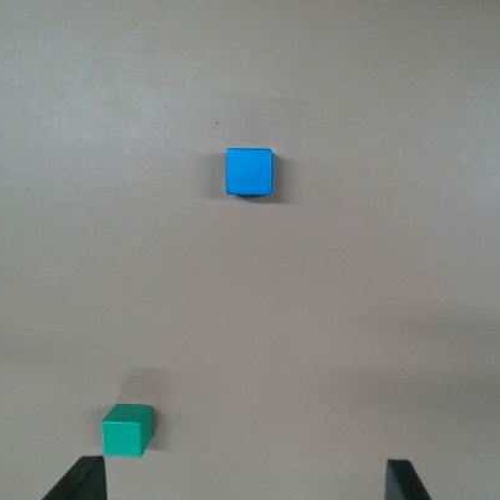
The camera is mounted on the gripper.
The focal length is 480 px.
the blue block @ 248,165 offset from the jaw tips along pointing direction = 375 mm
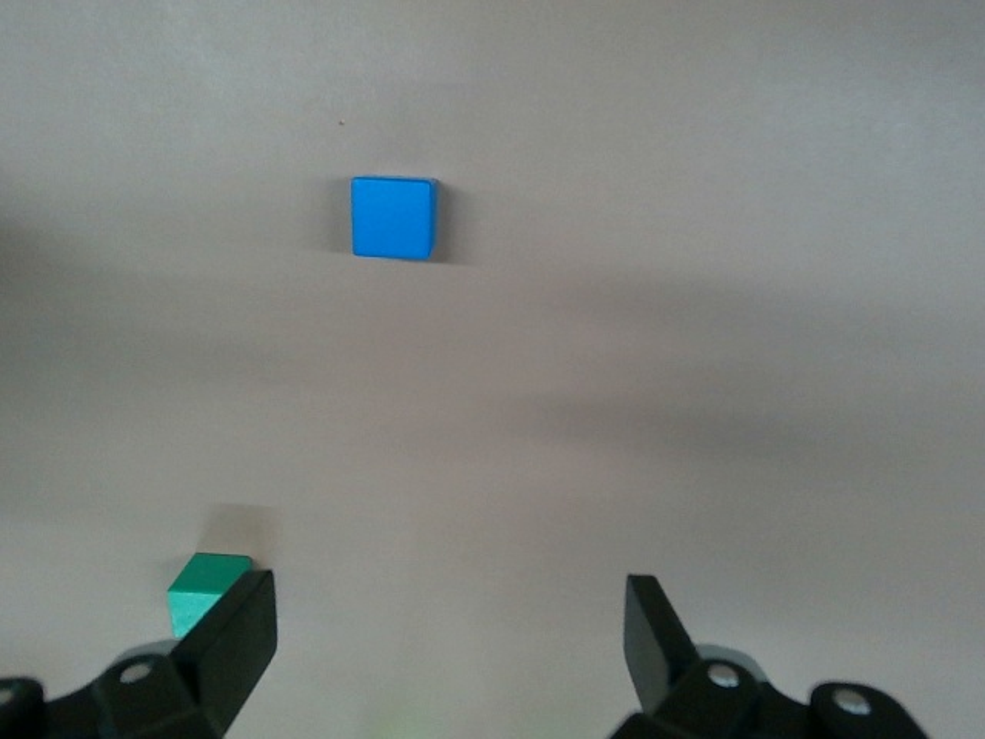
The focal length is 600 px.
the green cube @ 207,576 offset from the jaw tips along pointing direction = 323 mm
